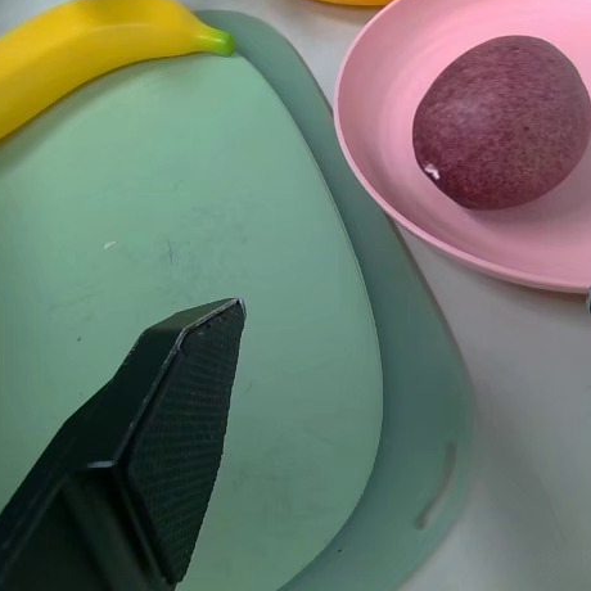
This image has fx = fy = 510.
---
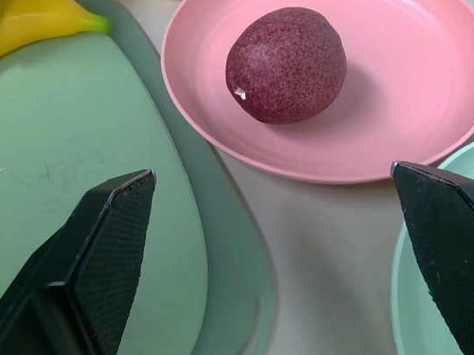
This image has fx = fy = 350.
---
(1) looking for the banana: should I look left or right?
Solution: left
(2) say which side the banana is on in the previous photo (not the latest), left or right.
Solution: left
